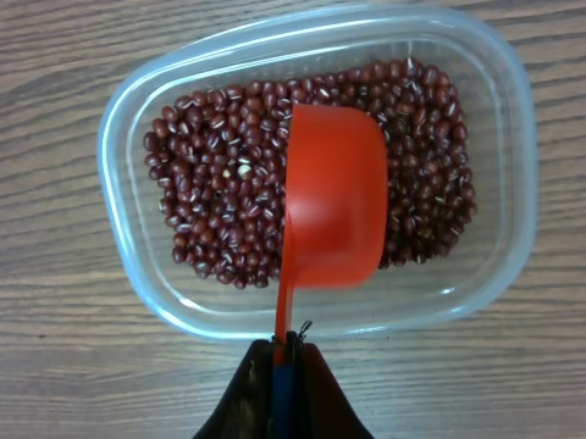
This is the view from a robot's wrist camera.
Question: From this vantage point, how far off is the point at (391, 160)?
Answer: 7.1 inches

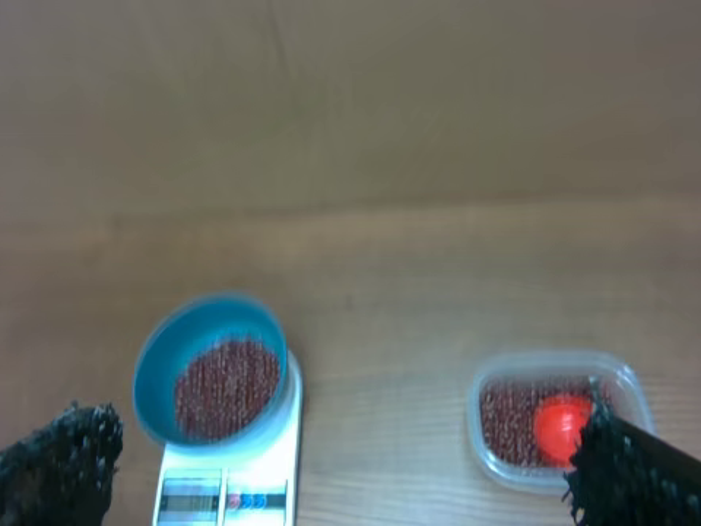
Question: From this vantage point, how far off is the point at (513, 401)?
Answer: 19.4 inches

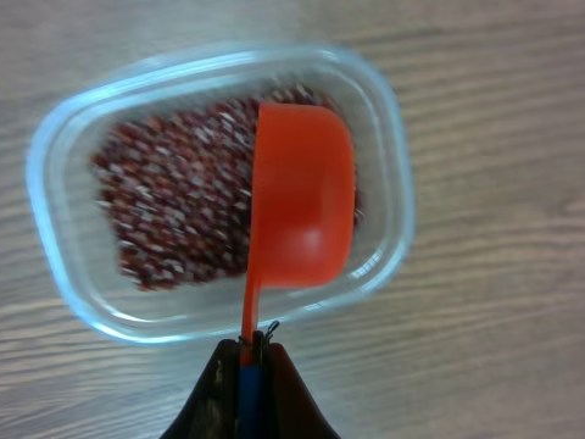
Question: From this vantage point, how far off is the point at (355, 40)?
Answer: 9.1 inches

